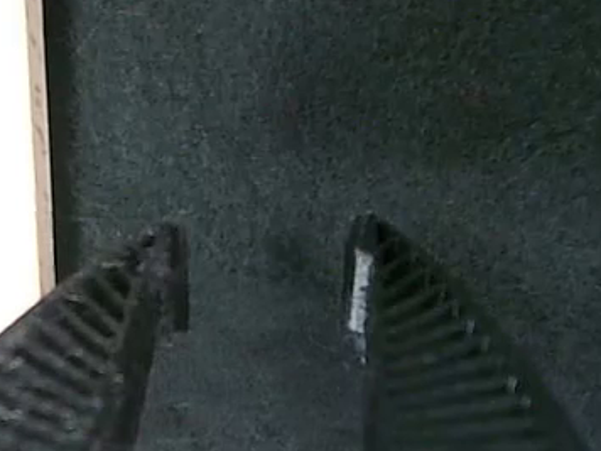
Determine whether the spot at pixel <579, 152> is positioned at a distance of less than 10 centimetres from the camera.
no
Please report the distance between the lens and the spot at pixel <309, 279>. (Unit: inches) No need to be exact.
6 inches
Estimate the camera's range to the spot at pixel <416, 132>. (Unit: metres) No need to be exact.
0.14 metres
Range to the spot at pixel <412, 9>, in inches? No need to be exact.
5 inches
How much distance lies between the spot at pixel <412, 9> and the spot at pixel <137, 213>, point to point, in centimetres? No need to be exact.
6 centimetres
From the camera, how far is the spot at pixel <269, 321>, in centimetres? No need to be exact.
16 centimetres
